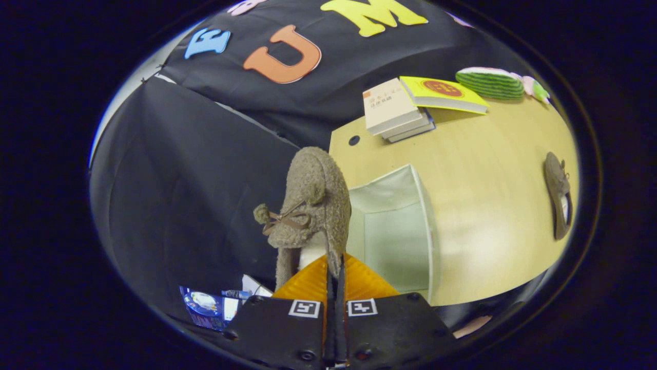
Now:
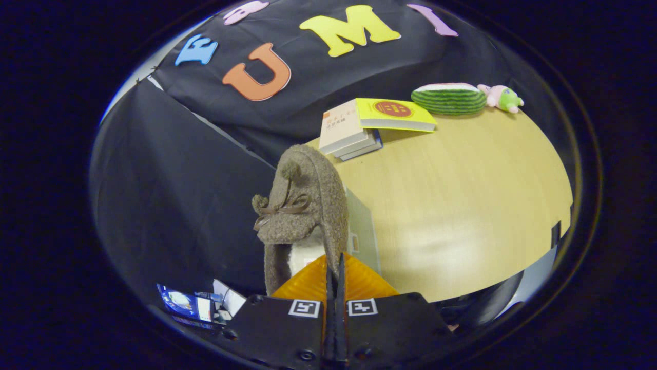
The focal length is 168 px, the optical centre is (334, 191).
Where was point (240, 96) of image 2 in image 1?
[266, 80]
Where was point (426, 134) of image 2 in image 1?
[479, 116]
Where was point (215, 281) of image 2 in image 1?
[245, 278]
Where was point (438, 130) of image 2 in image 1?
[490, 113]
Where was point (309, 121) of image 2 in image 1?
[345, 102]
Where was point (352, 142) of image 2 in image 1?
[404, 121]
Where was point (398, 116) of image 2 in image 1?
[450, 95]
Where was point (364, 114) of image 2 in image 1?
[415, 91]
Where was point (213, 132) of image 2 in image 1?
[239, 120]
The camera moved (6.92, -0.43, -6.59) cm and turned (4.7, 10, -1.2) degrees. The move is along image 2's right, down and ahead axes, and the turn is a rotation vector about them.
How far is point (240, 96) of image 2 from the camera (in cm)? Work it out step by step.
In image 1: (266, 80)
Lens distortion: too large to triangulate
Depth ≈ 60.8 cm
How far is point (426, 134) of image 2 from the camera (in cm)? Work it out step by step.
In image 1: (479, 116)
Lens distortion: too large to triangulate
Depth ≈ 47.5 cm
